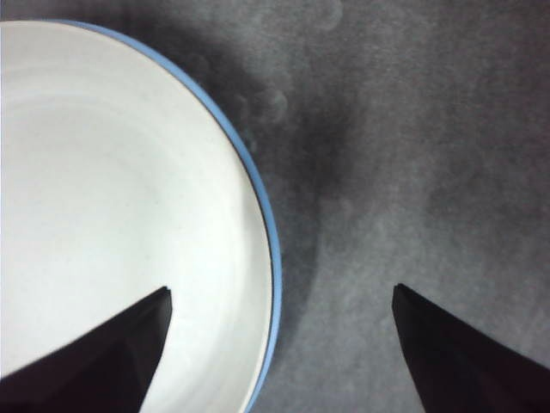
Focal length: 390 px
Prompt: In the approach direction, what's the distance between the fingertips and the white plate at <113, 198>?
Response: 58 millimetres ahead.

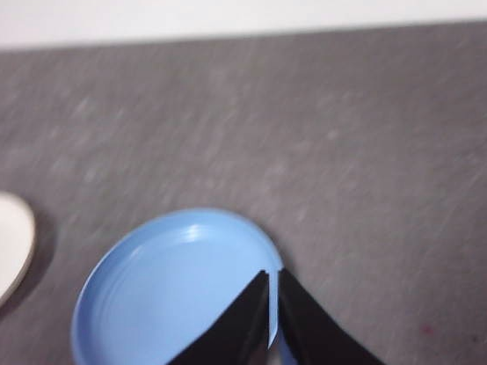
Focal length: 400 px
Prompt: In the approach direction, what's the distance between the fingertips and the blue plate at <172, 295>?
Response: 222 millimetres ahead.

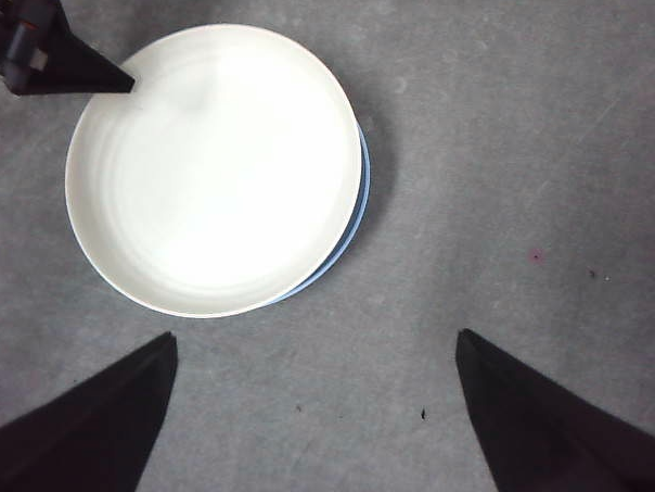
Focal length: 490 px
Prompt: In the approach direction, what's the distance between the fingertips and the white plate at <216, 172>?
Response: 257 millimetres ahead.

